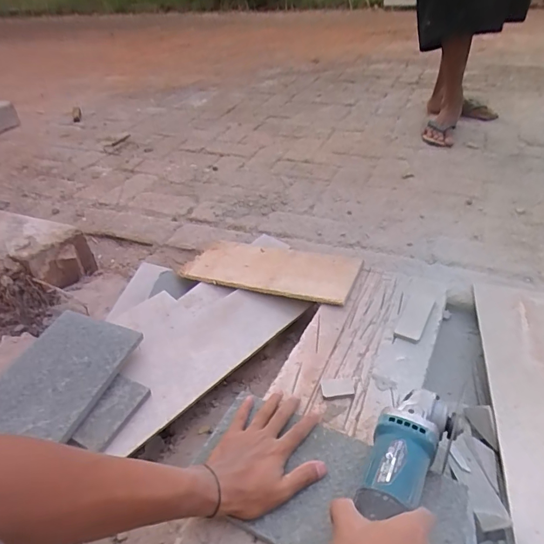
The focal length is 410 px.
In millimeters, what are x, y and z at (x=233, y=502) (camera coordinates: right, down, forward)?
(-40, 238, 421)

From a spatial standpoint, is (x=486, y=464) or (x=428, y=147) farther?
(x=428, y=147)

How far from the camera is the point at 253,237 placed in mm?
1033

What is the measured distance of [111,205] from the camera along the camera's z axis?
1.198 metres

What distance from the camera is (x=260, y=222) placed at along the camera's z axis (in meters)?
1.095

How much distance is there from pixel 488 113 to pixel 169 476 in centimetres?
172.4

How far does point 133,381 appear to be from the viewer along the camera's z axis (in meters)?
0.632

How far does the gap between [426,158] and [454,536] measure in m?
1.155

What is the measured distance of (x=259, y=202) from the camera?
1.173 m

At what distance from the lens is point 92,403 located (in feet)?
1.920

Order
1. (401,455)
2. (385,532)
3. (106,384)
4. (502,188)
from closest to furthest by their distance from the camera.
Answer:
(385,532) < (401,455) < (106,384) < (502,188)

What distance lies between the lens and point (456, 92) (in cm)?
139.6

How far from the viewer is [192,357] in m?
0.684

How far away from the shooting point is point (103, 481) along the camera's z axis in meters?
0.332

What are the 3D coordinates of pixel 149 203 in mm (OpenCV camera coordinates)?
(-360, -203, 1200)

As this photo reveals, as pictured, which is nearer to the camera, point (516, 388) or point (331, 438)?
point (331, 438)

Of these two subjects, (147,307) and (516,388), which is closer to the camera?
(516,388)

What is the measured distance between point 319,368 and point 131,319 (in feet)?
1.164

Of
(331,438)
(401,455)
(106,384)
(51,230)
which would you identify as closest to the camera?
(401,455)

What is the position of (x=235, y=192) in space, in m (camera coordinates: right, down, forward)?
(-0.112, -0.240, 1.235)

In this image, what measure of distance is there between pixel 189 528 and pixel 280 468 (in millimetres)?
118

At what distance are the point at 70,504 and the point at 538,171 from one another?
138.6 centimetres

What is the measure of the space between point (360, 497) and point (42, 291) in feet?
2.441
